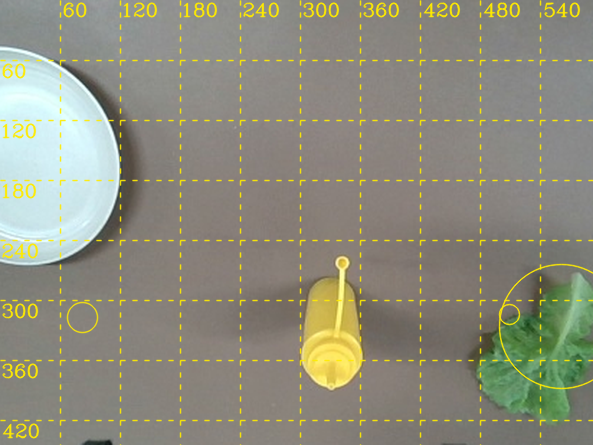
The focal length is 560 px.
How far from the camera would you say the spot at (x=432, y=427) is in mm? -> 590
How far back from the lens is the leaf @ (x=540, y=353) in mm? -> 543
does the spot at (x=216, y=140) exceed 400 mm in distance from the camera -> yes
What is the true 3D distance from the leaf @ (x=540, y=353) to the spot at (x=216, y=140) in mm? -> 383
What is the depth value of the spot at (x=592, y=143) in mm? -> 519
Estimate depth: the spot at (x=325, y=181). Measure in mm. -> 540
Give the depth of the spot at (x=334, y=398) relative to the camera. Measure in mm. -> 588
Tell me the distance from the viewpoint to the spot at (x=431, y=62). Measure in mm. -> 512
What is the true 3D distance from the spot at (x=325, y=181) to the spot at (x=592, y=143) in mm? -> 255
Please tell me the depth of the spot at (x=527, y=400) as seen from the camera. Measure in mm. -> 568
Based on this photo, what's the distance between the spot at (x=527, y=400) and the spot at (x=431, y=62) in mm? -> 360
